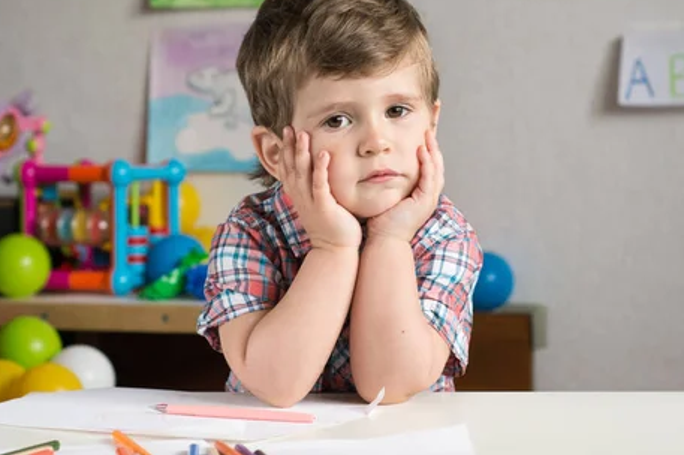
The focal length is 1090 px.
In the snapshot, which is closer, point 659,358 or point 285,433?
point 285,433

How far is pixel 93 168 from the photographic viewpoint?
7.45 feet

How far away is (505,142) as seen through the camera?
92.5 inches

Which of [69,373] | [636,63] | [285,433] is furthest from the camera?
[636,63]

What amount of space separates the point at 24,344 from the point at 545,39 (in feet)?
4.03

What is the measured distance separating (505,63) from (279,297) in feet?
4.62

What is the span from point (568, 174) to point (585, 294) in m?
0.26

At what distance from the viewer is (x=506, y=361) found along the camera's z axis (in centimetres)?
217

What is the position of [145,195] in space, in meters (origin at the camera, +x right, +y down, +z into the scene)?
(-0.44, -0.07, 2.45)

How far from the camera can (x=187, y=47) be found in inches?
96.5

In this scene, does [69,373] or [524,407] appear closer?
[524,407]

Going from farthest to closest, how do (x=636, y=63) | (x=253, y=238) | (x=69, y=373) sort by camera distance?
(x=636, y=63)
(x=69, y=373)
(x=253, y=238)

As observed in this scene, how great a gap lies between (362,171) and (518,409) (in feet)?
0.84

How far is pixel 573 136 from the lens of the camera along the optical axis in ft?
7.60

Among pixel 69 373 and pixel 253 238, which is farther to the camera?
pixel 69 373

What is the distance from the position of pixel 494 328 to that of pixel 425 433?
140cm

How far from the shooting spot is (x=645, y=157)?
230 cm

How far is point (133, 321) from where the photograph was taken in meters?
2.14

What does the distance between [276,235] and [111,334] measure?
1424 mm

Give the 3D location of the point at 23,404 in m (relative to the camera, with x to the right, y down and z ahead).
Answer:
(-0.26, 0.15, 0.92)

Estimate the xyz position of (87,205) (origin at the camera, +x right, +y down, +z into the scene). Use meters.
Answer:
(-0.56, -0.05, 2.42)

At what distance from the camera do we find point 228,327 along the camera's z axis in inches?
39.3

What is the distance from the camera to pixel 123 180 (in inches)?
88.2
